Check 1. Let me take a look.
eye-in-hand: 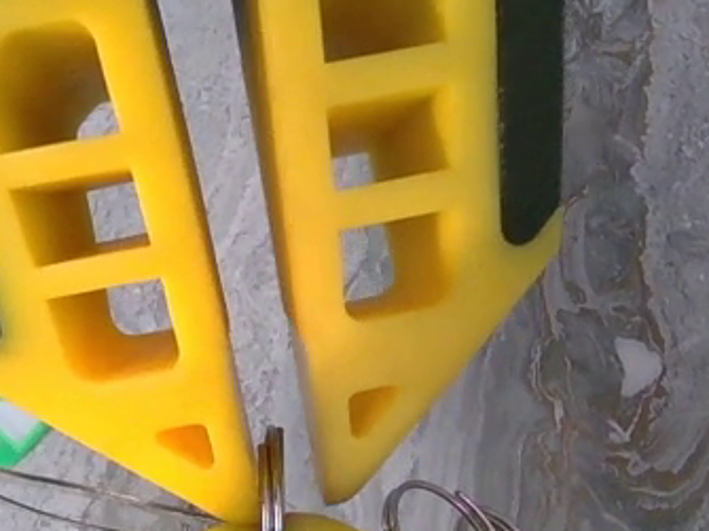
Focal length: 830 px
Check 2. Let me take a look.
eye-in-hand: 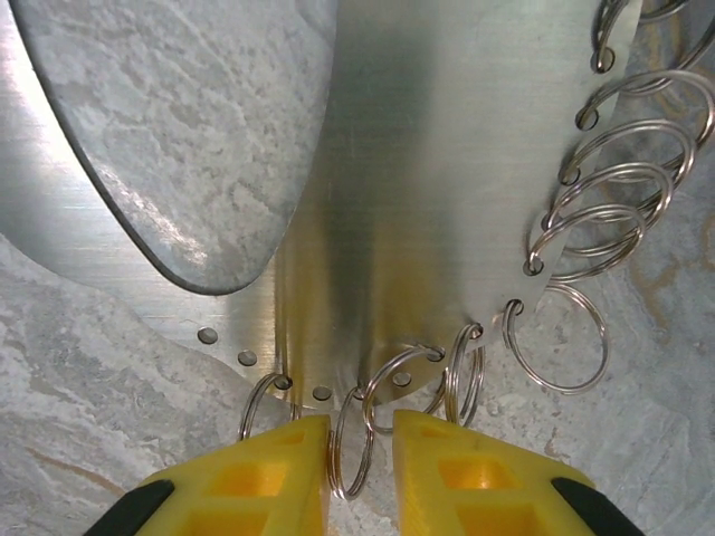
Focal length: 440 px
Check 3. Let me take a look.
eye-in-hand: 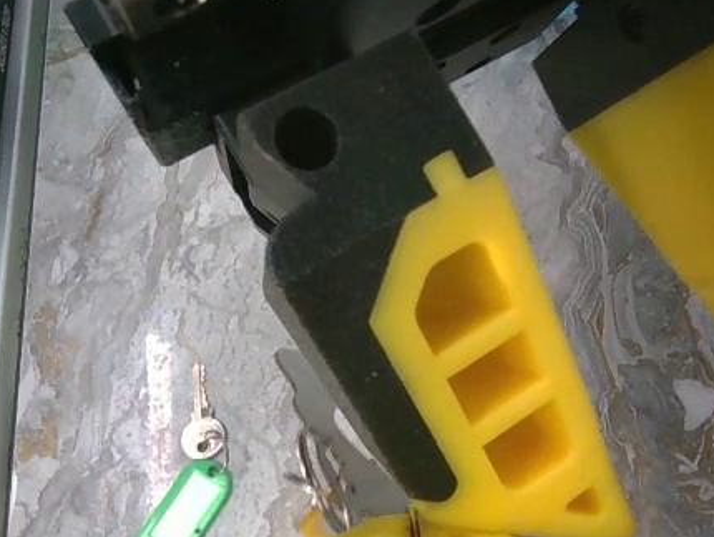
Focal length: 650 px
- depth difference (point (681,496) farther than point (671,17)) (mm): 154
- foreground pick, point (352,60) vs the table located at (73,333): point (352,60)
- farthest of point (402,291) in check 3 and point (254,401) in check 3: point (254,401) in check 3
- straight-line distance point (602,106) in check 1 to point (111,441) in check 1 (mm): 309
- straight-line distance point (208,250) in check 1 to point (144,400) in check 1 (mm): 16
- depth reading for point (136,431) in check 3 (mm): 282
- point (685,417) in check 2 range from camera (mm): 113
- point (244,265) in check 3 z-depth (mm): 309
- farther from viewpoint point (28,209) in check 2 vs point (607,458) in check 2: point (607,458) in check 2
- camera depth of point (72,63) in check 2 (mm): 72
